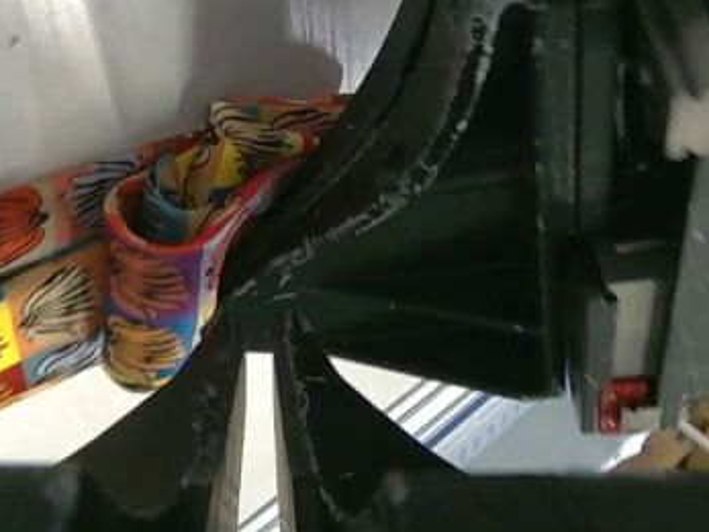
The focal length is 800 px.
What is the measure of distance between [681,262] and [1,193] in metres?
0.11

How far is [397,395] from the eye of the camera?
1.134 ft

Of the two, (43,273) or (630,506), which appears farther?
(43,273)

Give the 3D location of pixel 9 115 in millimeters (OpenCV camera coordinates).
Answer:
(-60, -27, 132)

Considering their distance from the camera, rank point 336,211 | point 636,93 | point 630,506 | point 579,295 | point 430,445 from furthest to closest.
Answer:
point 430,445
point 336,211
point 579,295
point 636,93
point 630,506

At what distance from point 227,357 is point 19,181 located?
0.06 meters

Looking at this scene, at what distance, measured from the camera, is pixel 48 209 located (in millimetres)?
149

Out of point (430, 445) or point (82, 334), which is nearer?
point (82, 334)

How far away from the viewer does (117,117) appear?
0.15 m

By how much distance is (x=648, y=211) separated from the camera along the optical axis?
0.12 m

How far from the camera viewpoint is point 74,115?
0.14 meters

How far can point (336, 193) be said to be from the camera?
149 millimetres

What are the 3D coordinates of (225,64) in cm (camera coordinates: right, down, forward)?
(-2.7, -4.2, 16.1)

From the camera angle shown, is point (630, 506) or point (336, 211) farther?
point (336, 211)

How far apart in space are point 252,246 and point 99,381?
61mm

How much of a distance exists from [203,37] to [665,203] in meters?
0.09

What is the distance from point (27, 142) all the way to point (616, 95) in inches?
3.88

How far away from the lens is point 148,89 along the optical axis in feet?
0.49

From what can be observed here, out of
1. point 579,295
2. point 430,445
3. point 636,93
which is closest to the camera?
point 636,93

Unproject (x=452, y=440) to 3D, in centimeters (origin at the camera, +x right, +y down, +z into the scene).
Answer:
(5.1, 9.0, 43.0)

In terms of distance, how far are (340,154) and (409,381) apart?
20.9cm

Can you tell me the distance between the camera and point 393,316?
157 millimetres

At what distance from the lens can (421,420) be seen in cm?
38.2
